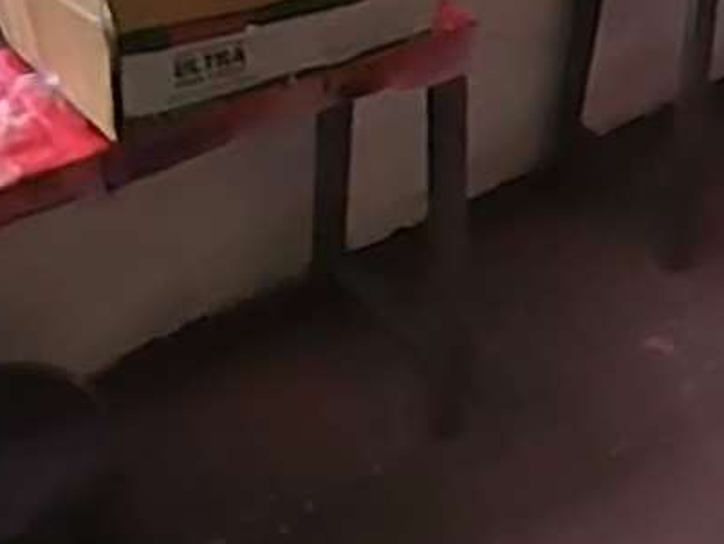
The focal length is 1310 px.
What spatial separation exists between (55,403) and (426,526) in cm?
55.1

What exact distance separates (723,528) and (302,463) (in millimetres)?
639

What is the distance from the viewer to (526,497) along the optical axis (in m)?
1.951

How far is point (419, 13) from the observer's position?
1.627m

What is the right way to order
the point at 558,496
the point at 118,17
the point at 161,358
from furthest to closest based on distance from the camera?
the point at 161,358, the point at 558,496, the point at 118,17

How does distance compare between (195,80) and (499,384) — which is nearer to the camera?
(195,80)

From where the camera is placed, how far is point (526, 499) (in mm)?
1949

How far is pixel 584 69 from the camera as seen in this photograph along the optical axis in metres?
2.500

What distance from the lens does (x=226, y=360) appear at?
87.02 inches

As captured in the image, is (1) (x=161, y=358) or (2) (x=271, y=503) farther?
(1) (x=161, y=358)

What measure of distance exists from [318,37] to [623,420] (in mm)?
882

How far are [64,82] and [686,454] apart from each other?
110.9cm

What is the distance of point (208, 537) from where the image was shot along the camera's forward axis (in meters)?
1.959

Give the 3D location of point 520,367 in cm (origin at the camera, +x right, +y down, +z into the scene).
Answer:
(26.1, 15.8, 213.8)

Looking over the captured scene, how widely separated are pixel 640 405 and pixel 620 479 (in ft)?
0.570

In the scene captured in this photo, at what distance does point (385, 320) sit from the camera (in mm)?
2212

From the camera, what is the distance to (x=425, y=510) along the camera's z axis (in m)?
1.936

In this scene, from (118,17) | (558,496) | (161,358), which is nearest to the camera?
(118,17)

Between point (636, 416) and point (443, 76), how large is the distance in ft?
2.232

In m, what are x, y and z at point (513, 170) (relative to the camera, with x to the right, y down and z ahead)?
(0.310, -0.207, 2.649)

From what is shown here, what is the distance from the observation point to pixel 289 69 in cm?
156.5

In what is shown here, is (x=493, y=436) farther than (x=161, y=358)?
No

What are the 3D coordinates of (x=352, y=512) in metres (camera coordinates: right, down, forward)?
(-0.011, 0.354, 1.956)
